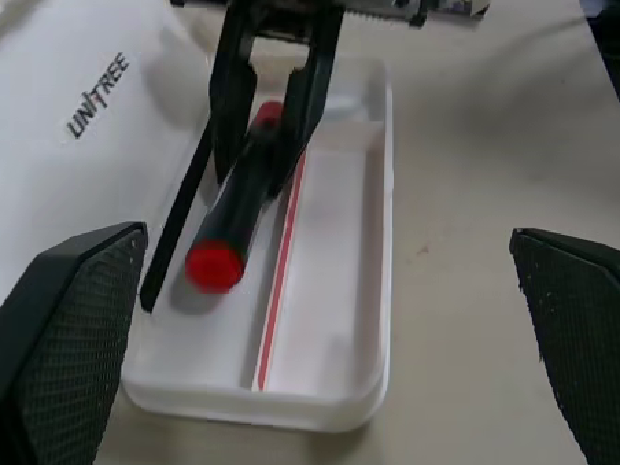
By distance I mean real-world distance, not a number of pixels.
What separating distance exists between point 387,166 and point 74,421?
0.586 feet

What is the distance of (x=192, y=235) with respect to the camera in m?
0.219

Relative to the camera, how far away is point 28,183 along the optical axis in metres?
0.174

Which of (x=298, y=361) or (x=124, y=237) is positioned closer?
(x=124, y=237)

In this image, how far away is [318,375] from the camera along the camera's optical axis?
180 mm

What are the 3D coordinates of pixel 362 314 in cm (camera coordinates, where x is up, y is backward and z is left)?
(-2.9, -19.3, -1.8)

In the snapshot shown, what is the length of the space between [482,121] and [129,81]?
0.166 meters

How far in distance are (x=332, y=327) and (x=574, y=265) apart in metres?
0.115

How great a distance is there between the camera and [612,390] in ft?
0.245

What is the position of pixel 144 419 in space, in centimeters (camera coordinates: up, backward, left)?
(-6.1, -17.7, 5.4)

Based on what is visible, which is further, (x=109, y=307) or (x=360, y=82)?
(x=360, y=82)

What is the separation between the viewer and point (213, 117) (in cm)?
22.2

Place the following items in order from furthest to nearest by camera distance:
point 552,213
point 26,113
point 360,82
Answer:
1. point 360,82
2. point 552,213
3. point 26,113

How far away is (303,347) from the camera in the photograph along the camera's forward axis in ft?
0.612

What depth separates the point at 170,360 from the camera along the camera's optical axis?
18.4cm

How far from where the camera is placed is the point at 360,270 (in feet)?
0.673

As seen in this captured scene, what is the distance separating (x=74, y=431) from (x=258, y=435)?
109 millimetres

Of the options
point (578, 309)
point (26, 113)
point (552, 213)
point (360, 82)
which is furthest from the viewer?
point (360, 82)

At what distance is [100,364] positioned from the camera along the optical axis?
0.079 m

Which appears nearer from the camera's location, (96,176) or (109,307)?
(109,307)

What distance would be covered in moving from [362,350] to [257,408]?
0.040 meters

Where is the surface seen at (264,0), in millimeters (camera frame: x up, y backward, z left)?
(92, -208, 18)

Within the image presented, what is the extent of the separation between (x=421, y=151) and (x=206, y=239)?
115 millimetres
